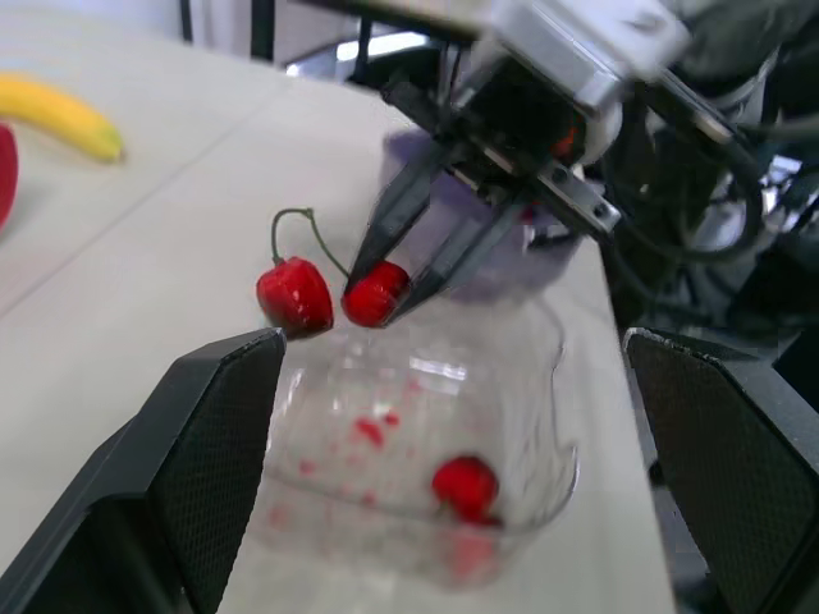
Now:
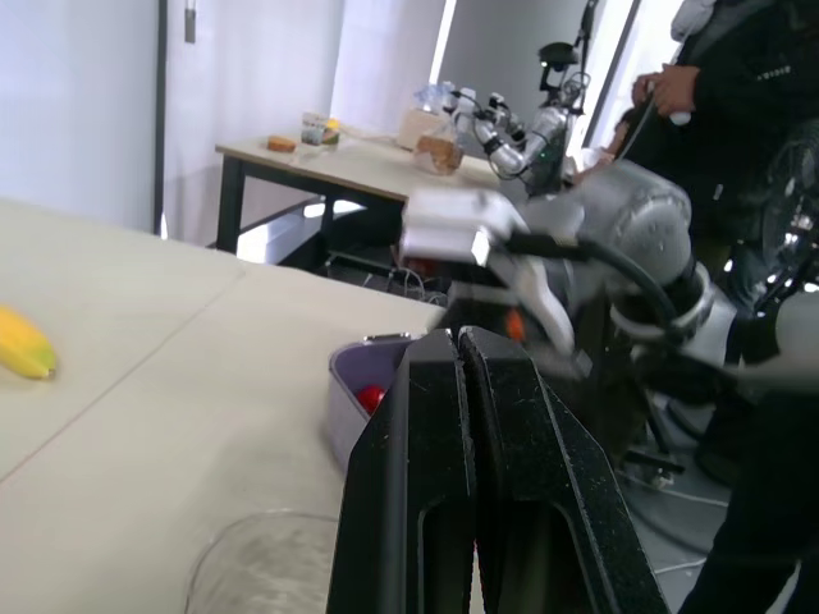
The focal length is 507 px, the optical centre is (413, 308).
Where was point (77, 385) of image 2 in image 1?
[146, 168]
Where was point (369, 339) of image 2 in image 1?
hidden
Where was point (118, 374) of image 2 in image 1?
[181, 161]
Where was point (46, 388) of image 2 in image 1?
[119, 169]
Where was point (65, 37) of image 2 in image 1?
out of view
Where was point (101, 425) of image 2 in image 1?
[174, 200]
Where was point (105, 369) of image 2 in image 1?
[169, 156]
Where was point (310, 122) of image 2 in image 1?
out of view
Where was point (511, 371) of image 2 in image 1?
on the gripper
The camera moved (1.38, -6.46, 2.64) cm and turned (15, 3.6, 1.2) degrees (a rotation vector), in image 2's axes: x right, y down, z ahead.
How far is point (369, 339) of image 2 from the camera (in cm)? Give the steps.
Match in image 1: hidden, so can't triangulate
Depth ≈ 43.2 cm
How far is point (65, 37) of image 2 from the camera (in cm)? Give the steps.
Match in image 1: out of view, so can't triangulate
Depth ≈ 86.2 cm
